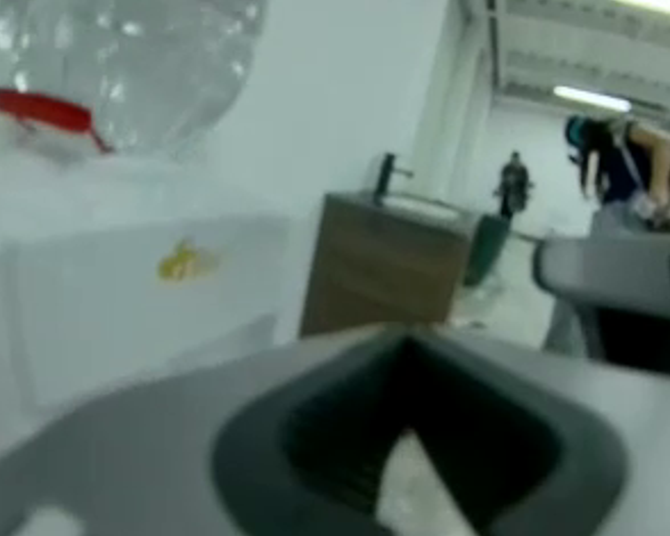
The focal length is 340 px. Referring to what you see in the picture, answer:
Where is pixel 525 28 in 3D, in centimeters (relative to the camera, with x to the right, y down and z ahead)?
(217.6, -269.2, 289.9)

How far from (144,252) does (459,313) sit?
2.23m

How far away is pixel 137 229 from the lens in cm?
20.8

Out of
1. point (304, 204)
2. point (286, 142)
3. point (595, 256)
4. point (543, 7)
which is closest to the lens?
point (595, 256)

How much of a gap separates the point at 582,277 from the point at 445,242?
0.87 metres

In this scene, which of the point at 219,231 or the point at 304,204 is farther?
the point at 304,204

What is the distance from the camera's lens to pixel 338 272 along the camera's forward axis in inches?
45.07

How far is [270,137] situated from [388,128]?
74.4cm

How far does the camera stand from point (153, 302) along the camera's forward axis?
24.0 centimetres

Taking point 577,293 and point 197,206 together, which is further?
point 197,206

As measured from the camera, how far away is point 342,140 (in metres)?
1.06

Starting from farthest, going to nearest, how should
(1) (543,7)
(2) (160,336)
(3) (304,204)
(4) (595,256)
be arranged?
(1) (543,7) > (3) (304,204) > (2) (160,336) > (4) (595,256)

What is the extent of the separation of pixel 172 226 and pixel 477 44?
3749 millimetres

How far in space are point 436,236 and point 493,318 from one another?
61.55 inches

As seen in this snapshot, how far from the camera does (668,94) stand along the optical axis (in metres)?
2.97

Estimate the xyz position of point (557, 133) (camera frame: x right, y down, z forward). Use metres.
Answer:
(3.713, -2.092, 4.662)

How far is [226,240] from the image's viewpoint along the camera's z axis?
0.922 ft

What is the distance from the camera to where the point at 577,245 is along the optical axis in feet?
0.41

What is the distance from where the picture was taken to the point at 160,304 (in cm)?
24.6

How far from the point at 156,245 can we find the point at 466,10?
12.019 ft

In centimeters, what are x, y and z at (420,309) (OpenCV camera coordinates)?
(25.3, 13.0, 104.9)

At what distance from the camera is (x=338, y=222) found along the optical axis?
1100 millimetres

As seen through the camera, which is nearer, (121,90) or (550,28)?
(121,90)
